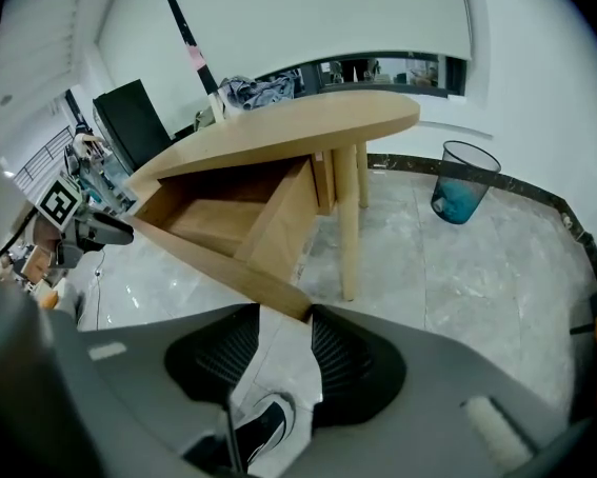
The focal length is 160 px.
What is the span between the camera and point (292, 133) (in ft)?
0.435

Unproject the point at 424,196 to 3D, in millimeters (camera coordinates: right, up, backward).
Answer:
(603, 189, -629)

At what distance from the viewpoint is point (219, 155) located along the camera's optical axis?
0.478 feet

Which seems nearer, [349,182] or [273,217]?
[273,217]

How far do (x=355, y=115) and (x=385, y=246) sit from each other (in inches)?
19.47

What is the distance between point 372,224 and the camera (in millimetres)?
603

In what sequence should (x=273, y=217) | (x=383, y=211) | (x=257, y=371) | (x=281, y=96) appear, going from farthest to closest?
(x=281, y=96)
(x=383, y=211)
(x=257, y=371)
(x=273, y=217)

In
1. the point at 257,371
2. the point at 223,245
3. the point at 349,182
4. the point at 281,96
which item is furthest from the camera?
the point at 281,96

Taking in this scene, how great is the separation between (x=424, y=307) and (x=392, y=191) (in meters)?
0.541

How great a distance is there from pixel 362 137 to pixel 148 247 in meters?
1.318

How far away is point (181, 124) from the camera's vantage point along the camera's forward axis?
1.179 metres

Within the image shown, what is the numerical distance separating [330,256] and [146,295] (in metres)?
0.916

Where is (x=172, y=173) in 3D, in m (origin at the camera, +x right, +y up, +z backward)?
(-0.210, 0.107, -0.203)

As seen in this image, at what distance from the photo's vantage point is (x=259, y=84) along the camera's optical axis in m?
0.673

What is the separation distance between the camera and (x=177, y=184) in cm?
30.1

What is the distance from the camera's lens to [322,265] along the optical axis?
0.540 m

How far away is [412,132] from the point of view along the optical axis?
577 mm

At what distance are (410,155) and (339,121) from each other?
845 millimetres

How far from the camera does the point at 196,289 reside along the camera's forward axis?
1.888 ft

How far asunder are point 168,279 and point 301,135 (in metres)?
0.870

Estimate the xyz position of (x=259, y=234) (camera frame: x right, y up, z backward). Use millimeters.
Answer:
(-31, 4, -125)

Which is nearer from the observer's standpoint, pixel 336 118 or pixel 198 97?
pixel 336 118
